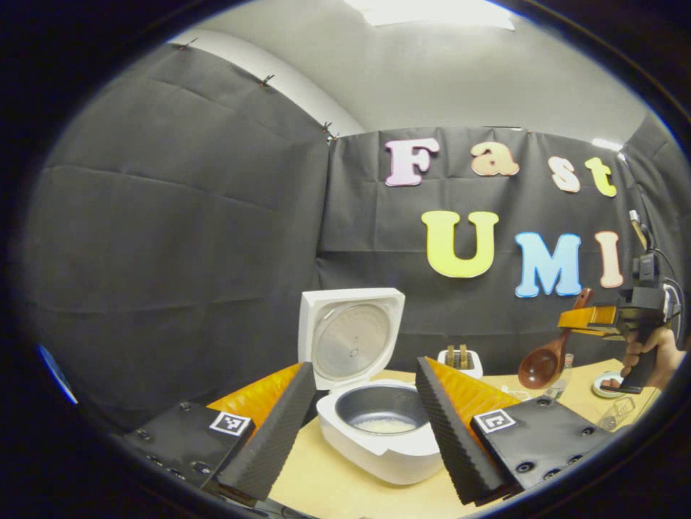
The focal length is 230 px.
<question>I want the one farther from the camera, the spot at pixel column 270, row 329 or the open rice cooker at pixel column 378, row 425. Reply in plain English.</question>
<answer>Probably the spot at pixel column 270, row 329.</answer>
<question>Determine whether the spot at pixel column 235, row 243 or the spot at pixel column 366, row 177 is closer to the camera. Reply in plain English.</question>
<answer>The spot at pixel column 235, row 243.</answer>
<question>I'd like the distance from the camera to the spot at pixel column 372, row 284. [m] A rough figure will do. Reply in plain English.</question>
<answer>The spot at pixel column 372, row 284 sits about 1.06 metres away.</answer>
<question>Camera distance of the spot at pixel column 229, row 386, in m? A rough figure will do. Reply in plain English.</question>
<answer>0.67 metres.</answer>
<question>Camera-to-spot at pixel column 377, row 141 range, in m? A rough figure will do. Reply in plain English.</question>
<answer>Its depth is about 1.23 metres.</answer>
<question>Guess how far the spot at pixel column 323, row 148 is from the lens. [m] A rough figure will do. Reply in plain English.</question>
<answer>Roughly 1.29 metres.</answer>
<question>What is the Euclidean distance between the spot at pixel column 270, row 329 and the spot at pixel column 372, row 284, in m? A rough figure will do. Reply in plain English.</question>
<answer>It comes to 0.52 metres.</answer>
